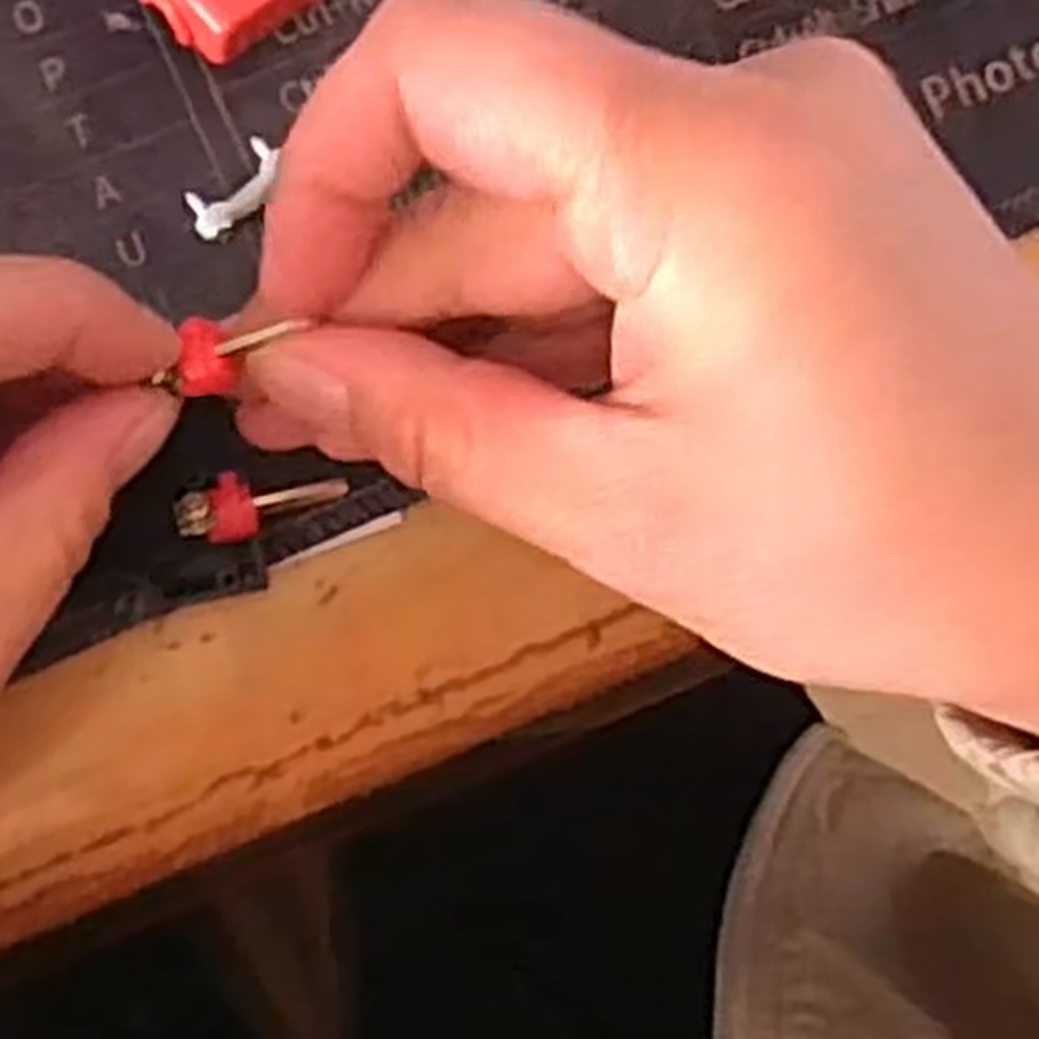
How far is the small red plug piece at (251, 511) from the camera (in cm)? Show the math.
Opposite edges: (193, 540), (336, 478)
Physical size ≈ 2.6 cm
Size in the image = √((336 − 193)² + (540 − 478)²) = 156 px
Focal length ≈ 1420 px
Depth = focal length × physical size ÷ size in the image = 1420 × 2.6 ÷ 156 = 23.7 cm
